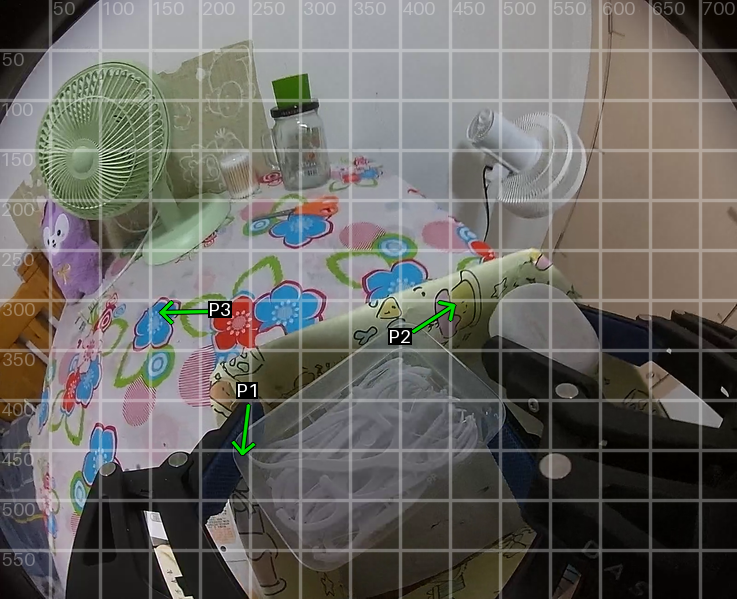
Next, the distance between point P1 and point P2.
12.4 centimeters

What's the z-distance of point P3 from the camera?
27.6 centimeters

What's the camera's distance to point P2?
15.0 centimeters

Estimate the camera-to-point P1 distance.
8.5 centimeters

